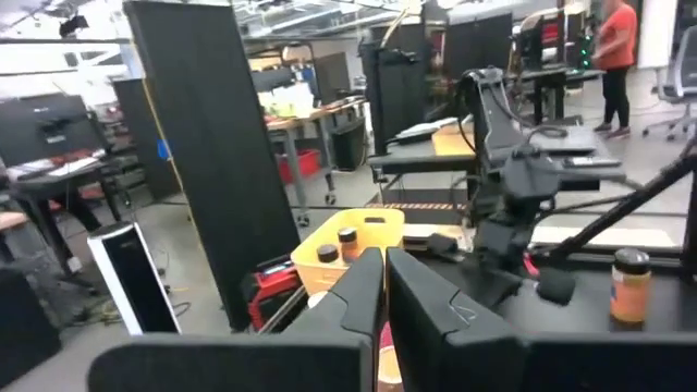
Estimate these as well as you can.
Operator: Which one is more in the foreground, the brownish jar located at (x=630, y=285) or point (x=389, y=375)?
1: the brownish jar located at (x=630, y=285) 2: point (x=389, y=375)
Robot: 2
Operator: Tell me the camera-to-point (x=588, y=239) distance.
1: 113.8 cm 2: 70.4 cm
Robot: 2
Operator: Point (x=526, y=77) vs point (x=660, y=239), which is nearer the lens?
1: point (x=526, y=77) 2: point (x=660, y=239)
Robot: 2
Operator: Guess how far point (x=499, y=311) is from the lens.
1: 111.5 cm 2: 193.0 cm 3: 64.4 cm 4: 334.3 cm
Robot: 3
